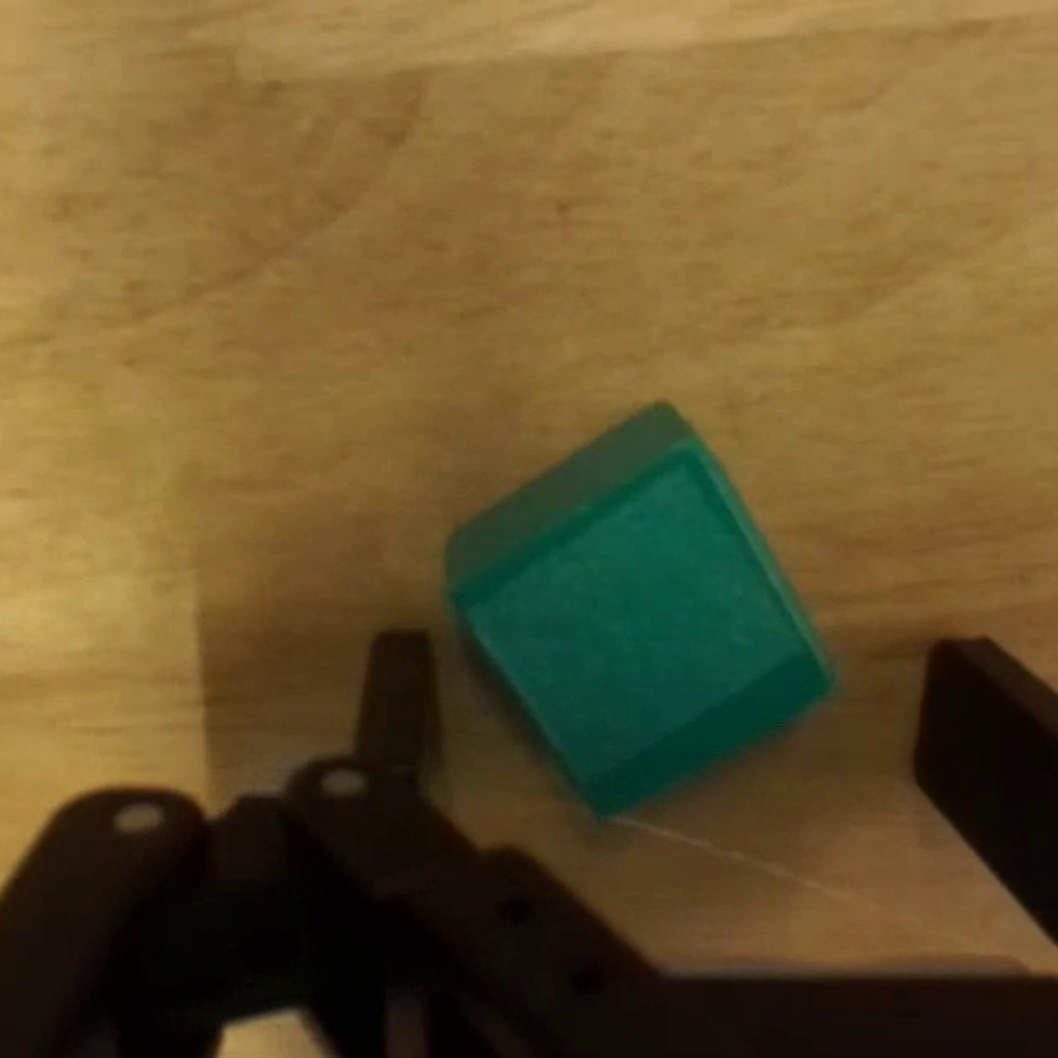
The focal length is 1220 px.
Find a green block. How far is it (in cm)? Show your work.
Pixel: (641, 616)
Edges: (542, 474), (724, 758)
Size in pixels = √((724 - 542)² + (758 - 474)²) = 337 px
Actual size ≈ 4.1 cm
Distance = focal length · actual size / size in pixels = 1220 · 4.1 / 337 = 14.8 cm
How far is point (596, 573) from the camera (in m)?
0.14
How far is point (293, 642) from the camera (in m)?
0.16
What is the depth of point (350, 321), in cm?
15.2
